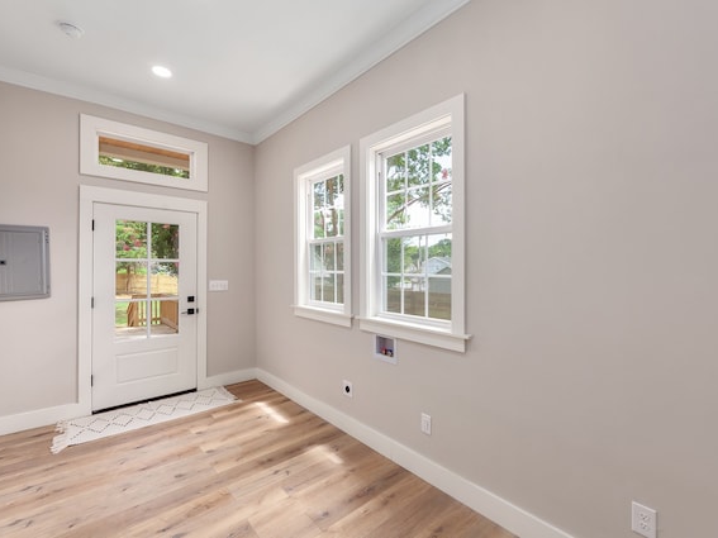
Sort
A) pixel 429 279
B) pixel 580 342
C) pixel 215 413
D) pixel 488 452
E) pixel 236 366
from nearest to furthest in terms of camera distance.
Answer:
pixel 580 342
pixel 488 452
pixel 429 279
pixel 215 413
pixel 236 366

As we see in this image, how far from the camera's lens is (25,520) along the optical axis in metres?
1.91

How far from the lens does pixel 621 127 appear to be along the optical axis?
1400 mm

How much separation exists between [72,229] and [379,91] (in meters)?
2.88

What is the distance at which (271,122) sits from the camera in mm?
3801

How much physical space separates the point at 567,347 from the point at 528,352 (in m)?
0.18

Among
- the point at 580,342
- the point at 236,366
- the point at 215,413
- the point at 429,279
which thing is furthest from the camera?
the point at 236,366

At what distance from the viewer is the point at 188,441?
2.75 m

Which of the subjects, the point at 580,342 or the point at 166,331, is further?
the point at 166,331

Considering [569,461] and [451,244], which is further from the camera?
[451,244]

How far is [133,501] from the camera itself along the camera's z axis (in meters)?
2.05

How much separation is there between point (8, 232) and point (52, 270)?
401 millimetres

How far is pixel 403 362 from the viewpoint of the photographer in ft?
7.72

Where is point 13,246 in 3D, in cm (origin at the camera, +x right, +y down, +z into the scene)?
(-273, -18, 287)

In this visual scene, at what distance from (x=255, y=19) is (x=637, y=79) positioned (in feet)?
7.06

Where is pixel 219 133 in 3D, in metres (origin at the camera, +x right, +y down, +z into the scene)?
(-1.53, -1.50, 3.94)

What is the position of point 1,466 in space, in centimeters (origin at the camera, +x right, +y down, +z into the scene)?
(-237, 132, 242)

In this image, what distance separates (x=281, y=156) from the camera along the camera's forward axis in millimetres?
3697

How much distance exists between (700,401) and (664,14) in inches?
56.7

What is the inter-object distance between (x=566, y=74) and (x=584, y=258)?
841 millimetres

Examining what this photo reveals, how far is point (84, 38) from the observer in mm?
2494

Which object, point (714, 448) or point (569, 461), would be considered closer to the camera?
point (714, 448)

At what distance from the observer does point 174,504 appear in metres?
2.02
